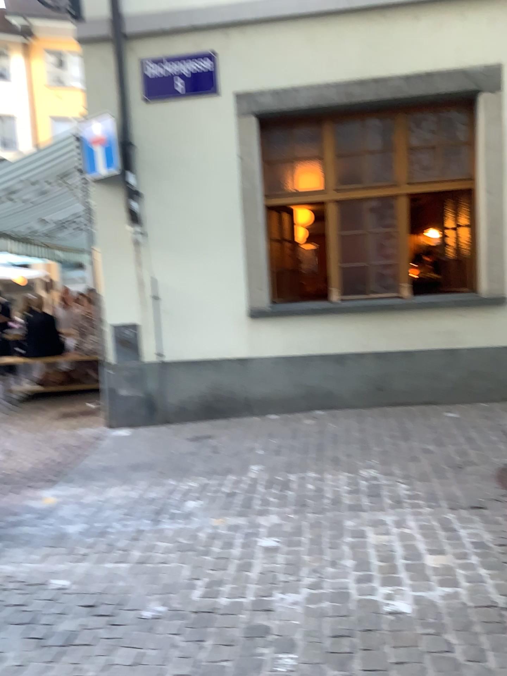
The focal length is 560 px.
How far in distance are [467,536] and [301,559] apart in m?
0.86

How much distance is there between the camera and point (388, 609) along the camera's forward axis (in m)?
2.26

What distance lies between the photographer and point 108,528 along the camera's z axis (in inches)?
133

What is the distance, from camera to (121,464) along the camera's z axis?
4590 mm

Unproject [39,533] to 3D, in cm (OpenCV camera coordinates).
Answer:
(-129, 123, 342)

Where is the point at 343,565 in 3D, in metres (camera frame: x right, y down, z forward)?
(0.43, 1.10, 2.64)

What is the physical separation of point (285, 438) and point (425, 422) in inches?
48.1

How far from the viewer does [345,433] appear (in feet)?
15.8

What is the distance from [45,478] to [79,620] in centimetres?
227

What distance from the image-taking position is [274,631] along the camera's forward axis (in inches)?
86.4

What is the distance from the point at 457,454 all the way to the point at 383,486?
2.52ft

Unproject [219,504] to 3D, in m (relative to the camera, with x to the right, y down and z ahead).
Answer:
(-0.21, 1.10, 3.57)

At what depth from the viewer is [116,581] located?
2.71 metres

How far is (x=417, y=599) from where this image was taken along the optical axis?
2312mm

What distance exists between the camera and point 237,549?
2.92 m

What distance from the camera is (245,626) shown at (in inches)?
88.4
